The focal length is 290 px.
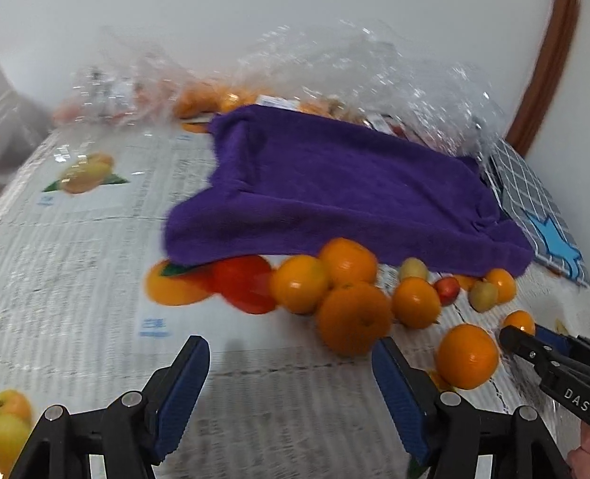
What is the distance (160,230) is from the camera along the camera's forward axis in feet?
0.633

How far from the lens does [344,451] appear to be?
0.112 metres

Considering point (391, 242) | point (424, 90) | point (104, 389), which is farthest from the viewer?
point (424, 90)

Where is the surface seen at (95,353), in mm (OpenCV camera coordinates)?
(-106, 58, 118)

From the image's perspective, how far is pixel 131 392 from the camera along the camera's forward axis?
66mm

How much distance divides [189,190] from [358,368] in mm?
191

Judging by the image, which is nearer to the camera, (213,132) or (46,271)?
(46,271)

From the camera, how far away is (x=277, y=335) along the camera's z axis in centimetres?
15.5

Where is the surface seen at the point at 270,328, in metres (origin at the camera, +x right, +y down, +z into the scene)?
(-0.014, 0.050, 0.158)

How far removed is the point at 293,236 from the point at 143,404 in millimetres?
147

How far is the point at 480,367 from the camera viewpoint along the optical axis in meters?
0.132

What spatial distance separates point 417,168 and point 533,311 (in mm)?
247

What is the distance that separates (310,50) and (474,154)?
0.321 metres

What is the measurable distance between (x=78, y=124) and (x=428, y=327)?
1.183 ft

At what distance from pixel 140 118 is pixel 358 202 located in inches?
10.15

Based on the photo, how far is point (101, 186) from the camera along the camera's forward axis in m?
0.214

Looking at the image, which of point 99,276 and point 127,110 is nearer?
point 99,276

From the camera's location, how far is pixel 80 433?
0.157 ft

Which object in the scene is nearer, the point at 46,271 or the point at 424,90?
the point at 46,271

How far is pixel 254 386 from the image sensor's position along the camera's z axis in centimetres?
13.1

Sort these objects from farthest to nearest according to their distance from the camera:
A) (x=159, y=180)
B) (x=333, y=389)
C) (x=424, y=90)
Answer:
1. (x=424, y=90)
2. (x=159, y=180)
3. (x=333, y=389)

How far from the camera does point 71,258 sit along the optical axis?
0.155 meters

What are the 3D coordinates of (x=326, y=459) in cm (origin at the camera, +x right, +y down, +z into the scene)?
(1.5, 10.3, 10.7)
